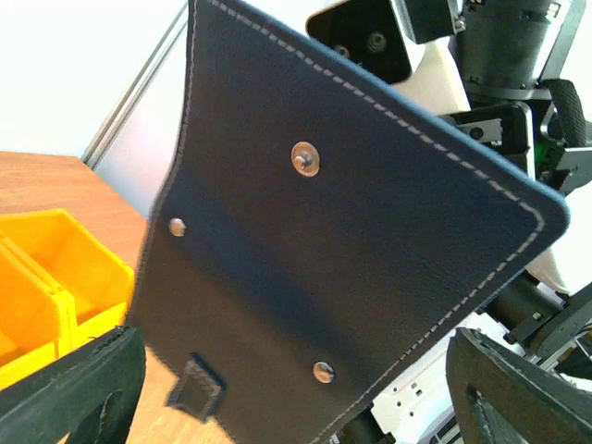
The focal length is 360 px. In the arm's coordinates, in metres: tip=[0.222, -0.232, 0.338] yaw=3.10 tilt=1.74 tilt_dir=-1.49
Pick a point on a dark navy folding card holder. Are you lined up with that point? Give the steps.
Dark navy folding card holder: at (278, 272)
Spot straight below the gripper: (295, 347)
Gap right in the picture ≈ -0.013 m
Gap up in the picture ≈ 0.017 m
Picture right, in the arm's axes = (cos(yaw), sin(yaw)) = (cos(3.10), sin(3.10)) = (-0.999, 0.042)
Picture up, in the arm's axes = (-sin(yaw), cos(yaw)) = (-0.042, -0.999)
Move = gap right × picture right + gap up × picture up = -0.013 × (-0.999, 0.042) + 0.017 × (-0.042, -0.999) = (0.012, -0.018) m
New position = tip + move = (0.222, -0.232) + (0.012, -0.018) = (0.234, -0.250) m
Distance to move = √(0.012² + (-0.018)²) = 0.022 m
Lined up (within 0.02 m)? 0.022 ≥ 0.02, so no
